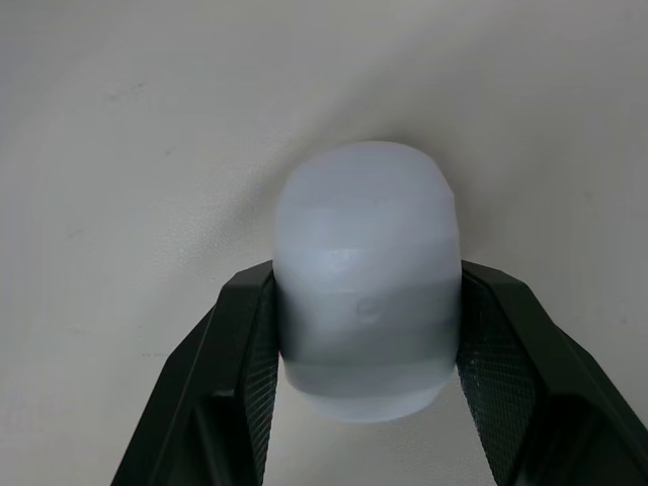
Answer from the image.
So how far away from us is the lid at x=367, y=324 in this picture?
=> around 3 inches
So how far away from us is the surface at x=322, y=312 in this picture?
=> around 3 inches
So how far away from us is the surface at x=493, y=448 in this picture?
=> around 3 inches
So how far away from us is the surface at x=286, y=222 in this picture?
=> around 3 inches
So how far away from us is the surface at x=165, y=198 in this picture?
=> around 5 inches
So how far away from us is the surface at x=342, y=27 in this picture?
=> around 4 inches
